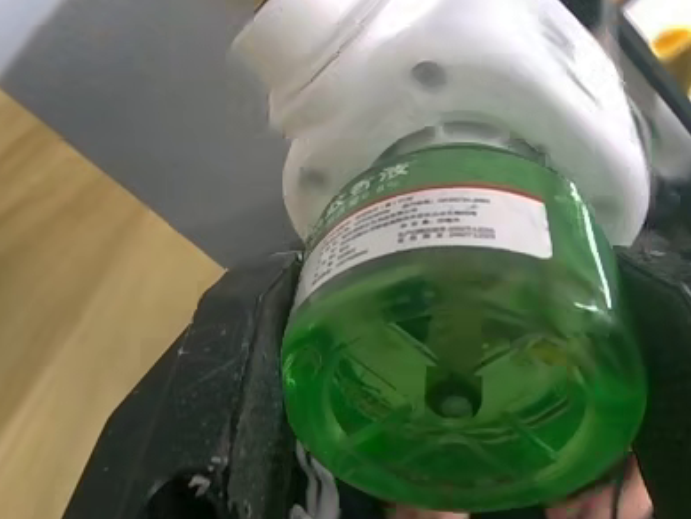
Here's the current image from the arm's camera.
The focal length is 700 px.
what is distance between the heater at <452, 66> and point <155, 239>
0.511 metres.
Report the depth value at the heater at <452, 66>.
0.102 metres.
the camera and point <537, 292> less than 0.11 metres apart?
Yes.
